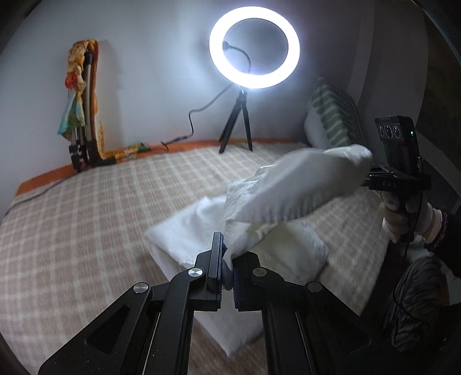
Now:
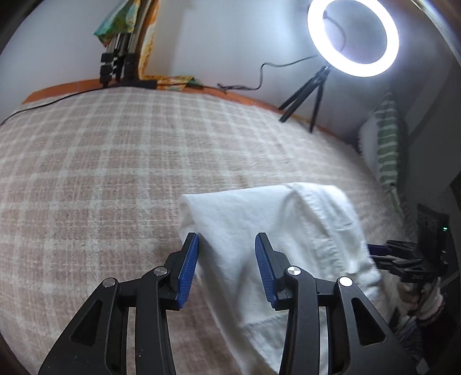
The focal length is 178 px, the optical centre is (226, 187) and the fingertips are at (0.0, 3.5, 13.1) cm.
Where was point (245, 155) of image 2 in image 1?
[188, 194]
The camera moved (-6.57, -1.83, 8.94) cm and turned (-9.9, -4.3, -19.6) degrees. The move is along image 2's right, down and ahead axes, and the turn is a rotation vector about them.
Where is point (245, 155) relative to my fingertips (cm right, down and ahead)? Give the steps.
Match in image 1: (188, 194)
Lens distortion: small
With the camera's turn undone = (188, 194) rotated by (9.9, 4.3, 19.6) degrees = (206, 153)
Shift in x = 206 - 245 = -39 px
Pixels from centre = 206 - 226 = -20 px
Depth = (focal length · move right - pixels from centre · move ahead) / shift = (178 · (-6.57) - (-20) · 8.94) / (-39) = (-1169.46 - (-178.8)) / (-39) = -990.66 / (-39) = 25.4 cm
Right of the camera = (x - centre x) · depth / focal length = (245 - 226) · 25.4 / 178 = 2.7 cm
Down from the camera = (y - centre y) · depth / focal length = (155 - 187) · 25.4 / 178 = -4.6 cm
From the fingertips = (right, down, depth) - fingertips = (2.7, -4.6, 25.4) - (0.0, 3.5, 13.1) = (2.7, -8.1, 12.3) cm
Between the fingers? no
